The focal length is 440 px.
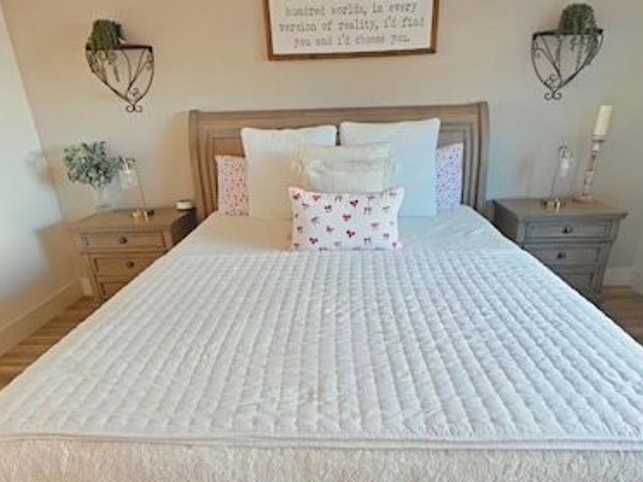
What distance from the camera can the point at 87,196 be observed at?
9.61ft

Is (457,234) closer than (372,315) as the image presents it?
No

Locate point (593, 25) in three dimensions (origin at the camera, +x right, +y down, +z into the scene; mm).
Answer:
(1430, -1126, 2286)

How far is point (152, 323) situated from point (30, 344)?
5.88ft

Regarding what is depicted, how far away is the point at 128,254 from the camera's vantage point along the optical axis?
255cm

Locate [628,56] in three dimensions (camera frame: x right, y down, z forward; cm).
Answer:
(173, -104, 245)

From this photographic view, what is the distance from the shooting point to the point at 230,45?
2572mm

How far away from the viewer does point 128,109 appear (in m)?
2.72

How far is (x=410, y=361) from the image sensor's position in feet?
3.51

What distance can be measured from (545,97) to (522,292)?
164 cm

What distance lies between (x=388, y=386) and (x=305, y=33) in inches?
84.6

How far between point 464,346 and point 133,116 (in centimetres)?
244

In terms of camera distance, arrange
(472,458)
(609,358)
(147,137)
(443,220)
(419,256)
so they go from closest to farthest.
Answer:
(472,458) < (609,358) < (419,256) < (443,220) < (147,137)

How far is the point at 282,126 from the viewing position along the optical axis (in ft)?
8.55

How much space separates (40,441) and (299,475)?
527mm

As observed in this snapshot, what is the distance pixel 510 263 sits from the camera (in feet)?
5.49

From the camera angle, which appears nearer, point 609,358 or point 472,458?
point 472,458

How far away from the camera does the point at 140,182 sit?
286 centimetres

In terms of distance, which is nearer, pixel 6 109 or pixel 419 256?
pixel 419 256

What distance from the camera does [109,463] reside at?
858mm

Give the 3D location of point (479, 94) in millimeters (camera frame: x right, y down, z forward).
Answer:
(932, -854, 2561)

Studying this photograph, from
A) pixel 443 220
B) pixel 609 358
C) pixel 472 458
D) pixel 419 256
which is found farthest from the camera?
pixel 443 220

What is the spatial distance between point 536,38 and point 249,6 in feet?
5.28
